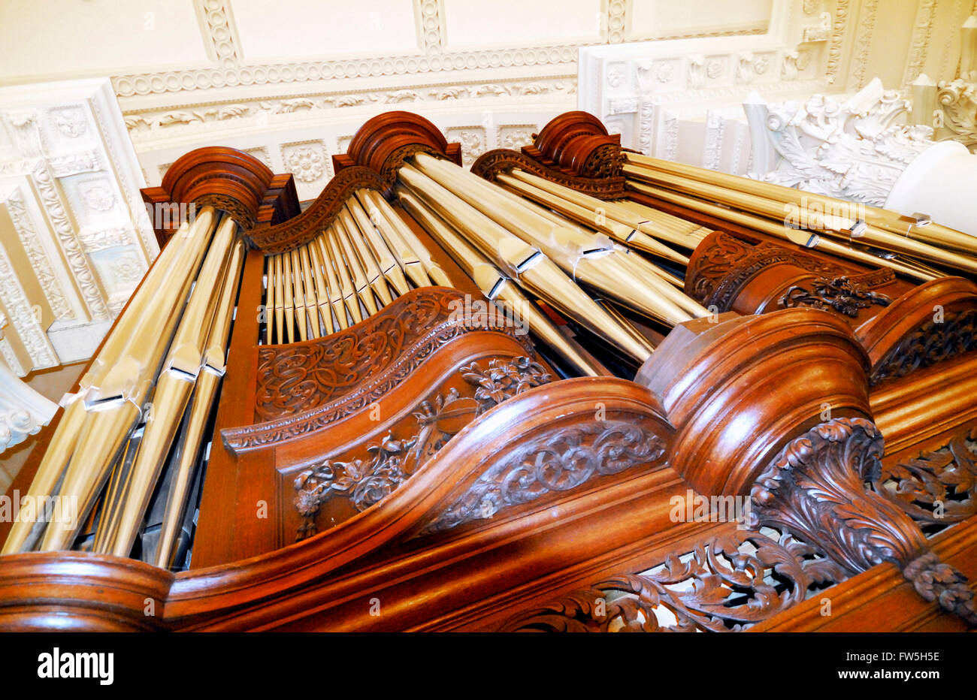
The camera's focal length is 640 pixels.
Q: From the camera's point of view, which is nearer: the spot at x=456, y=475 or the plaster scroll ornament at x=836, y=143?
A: spot at x=456, y=475
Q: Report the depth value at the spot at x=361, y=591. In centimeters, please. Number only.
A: 151.2
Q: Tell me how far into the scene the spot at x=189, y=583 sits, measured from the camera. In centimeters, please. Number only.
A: 146.1
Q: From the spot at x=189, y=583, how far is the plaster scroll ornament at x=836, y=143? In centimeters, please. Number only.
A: 383.7
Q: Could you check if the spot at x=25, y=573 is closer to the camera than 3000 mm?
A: yes
